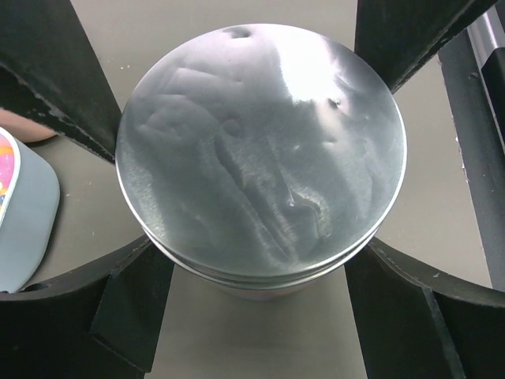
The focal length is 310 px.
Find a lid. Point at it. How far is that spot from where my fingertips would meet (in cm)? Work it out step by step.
Where the fingertips would meet: pixel (258, 229), depth ≈ 14.9 cm
Lid: pixel (260, 150), depth ≈ 8.2 cm
Ahead = object depth - fingertip depth = 8.2 - 14.9 = -6.7 cm
Right of the fingertips ≈ 0.0 cm
Down from the fingertips ≈ -3.0 cm
Straight-line distance = √(ahead² + right² + down²) = √((-6.7)² + 0.0² + (-3.0)²) = 7.3 cm
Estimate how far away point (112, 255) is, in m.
0.102
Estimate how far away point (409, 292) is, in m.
0.080
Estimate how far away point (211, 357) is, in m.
0.158
